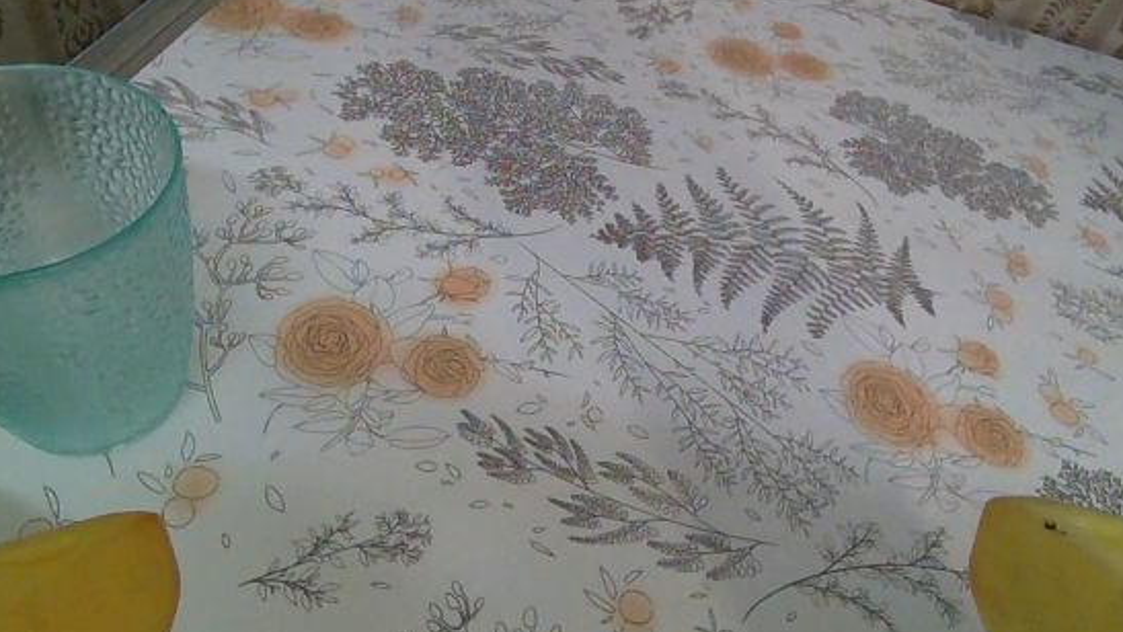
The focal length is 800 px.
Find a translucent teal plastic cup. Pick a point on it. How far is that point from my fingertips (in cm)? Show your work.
Where the fingertips would meet: at (572, 546), depth ≈ 9.4 cm
Translucent teal plastic cup: at (42, 216), depth ≈ 23.6 cm
Ahead = object depth - fingertip depth = 23.6 - 9.4 = 14.2 cm
Right of the fingertips ≈ -15.5 cm
Down from the fingertips ≈ -4.5 cm
Straight-line distance = √(ahead² + right² + down²) = √(14.2² + (-15.5)² + (-4.5)²) = 21.5 cm
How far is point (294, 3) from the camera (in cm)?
42.8
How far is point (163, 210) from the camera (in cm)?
19.0
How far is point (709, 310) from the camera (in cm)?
33.2
